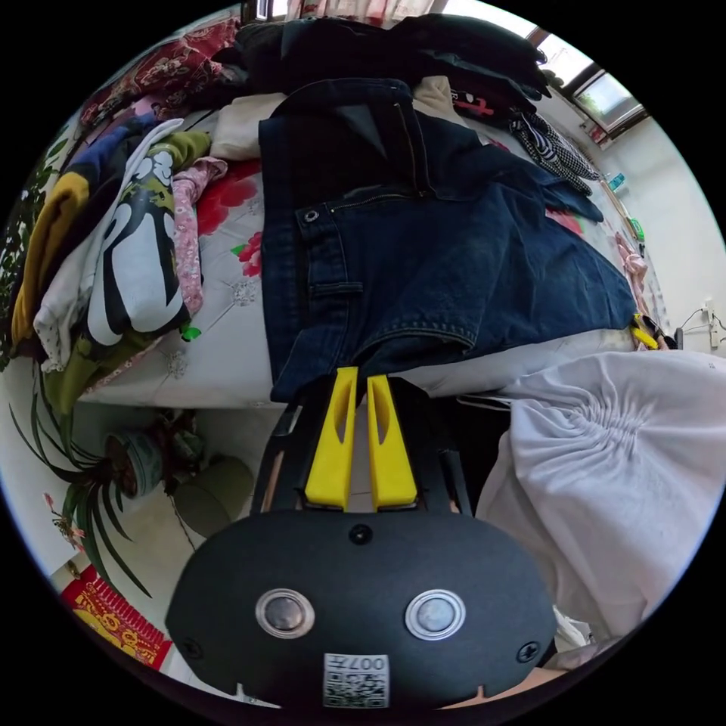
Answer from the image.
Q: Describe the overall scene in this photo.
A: A gripper with yellow jaws reaches toward a pair of dark blue jeans lying on a surface with a floral cover. Piles of other clothes surround the jeans, and a potted plant with long, thin leaves stands at the lower left. Windows let in daylight at the top of the view.
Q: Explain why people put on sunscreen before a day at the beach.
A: People put on sunscreen to protect their skin from sunburn and other damage caused by ultraviolet rays.
Q: Is the point at (x=212, y=494) more in the foreground than the point at (x=249, y=471)? Yes or no?
A: yes
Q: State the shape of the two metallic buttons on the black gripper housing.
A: Round
Q: From the camera, how far is the point at (x=227, y=325)?
A: 19 cm
Q: Camera-to-point at (x=290, y=474) range?
A: 7 cm
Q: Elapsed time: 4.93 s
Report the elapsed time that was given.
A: The elapsed time given is 4.93 s.
